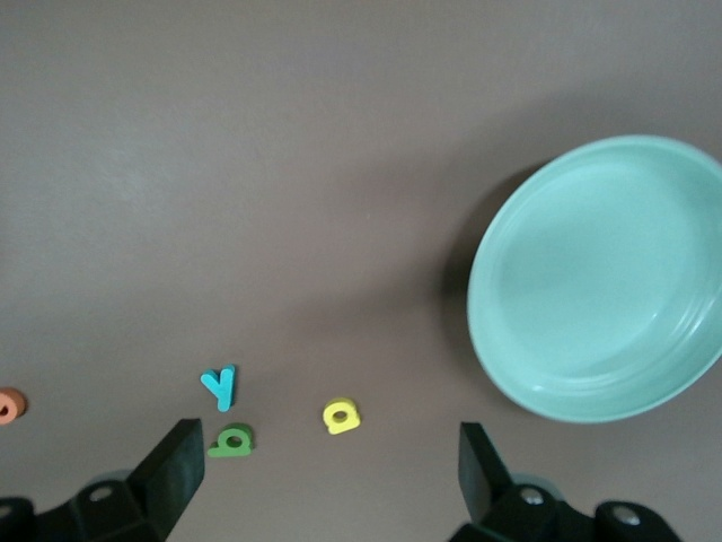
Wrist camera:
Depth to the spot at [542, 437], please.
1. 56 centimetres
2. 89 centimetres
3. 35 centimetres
3
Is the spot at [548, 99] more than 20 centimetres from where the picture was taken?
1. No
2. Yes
2
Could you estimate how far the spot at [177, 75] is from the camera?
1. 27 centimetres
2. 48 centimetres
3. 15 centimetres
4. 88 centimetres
1
